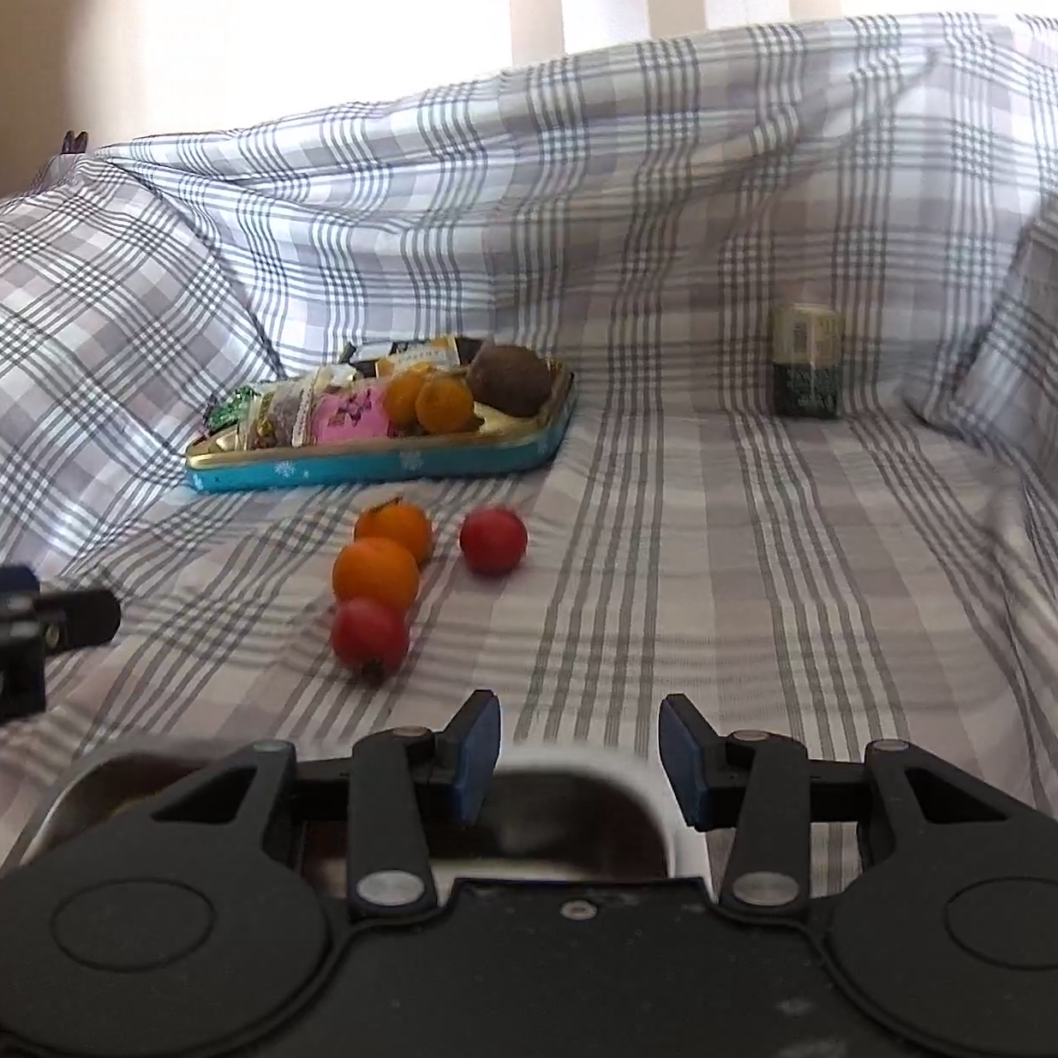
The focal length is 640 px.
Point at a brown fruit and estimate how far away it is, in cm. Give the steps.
Pixel: (511, 379)
Endpoints: (469, 365), (551, 393)
Apparent span = sqrt((551 - 469)^2 + (393 - 365)^2) = 87 px
Real span: about 6.2 cm
Depth = focal length * real span / apparent span = 640 * 6.2 / 87 = 45.6 cm
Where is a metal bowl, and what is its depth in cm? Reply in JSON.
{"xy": [567, 802], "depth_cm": 18.3}
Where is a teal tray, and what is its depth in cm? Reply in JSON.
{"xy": [379, 472], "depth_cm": 40.5}
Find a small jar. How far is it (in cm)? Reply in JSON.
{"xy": [807, 361], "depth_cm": 46.3}
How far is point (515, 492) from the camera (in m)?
0.391
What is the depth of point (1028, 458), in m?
0.383
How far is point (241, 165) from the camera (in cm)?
48.7
